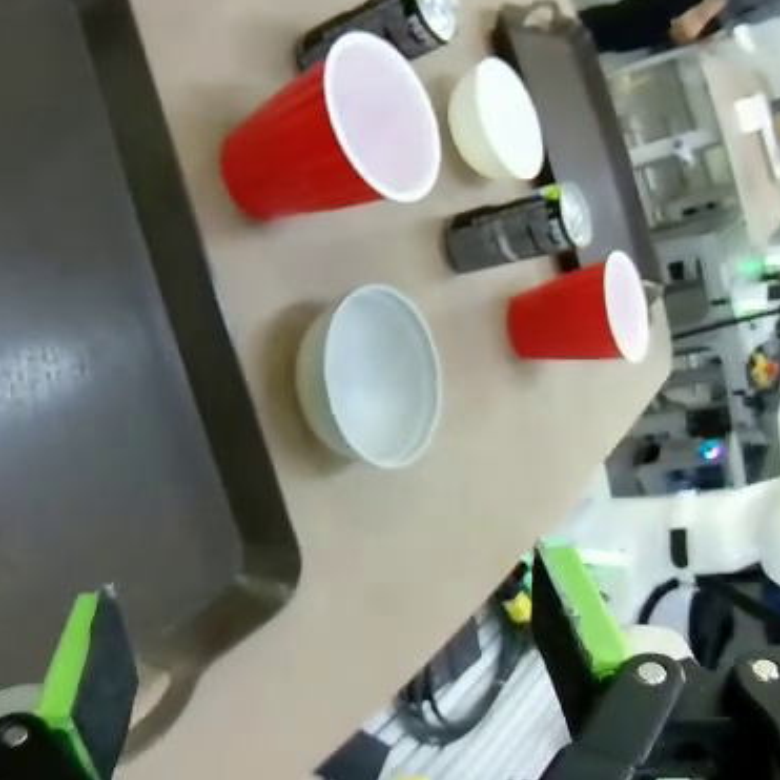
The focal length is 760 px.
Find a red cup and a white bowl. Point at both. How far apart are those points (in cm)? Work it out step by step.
Red cup: pixel (373, 120), depth ≈ 45.5 cm
White bowl: pixel (368, 368), depth ≈ 48.6 cm
Gap in the image plane ≈ 15.3 cm
Depth gap = 48.6 - 45.5 = 3.1 cm
Total distance = √(gap in the image plane² + depth gap²) = √(15.3² + 3.1²) = 15.6 cm
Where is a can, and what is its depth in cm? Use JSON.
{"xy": [415, 15], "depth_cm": 45.1}
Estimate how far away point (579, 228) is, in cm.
55.9
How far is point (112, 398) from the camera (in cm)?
37.2
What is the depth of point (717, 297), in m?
2.062
